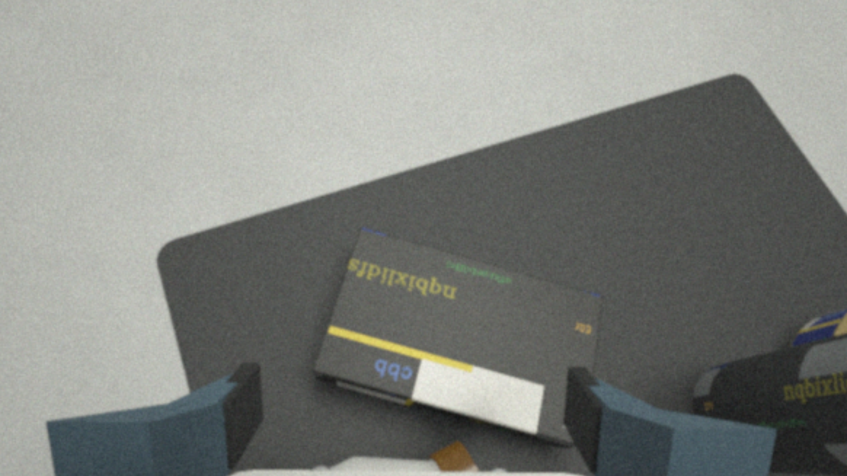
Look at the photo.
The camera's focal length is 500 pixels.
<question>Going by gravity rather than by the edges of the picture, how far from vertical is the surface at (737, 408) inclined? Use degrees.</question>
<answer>0°.</answer>
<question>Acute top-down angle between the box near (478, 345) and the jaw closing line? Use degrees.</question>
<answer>14°.</answer>
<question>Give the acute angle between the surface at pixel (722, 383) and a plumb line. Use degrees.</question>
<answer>0°.</answer>
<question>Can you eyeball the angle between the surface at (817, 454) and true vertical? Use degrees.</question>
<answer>0°.</answer>
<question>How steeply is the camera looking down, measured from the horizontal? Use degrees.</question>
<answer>65°.</answer>
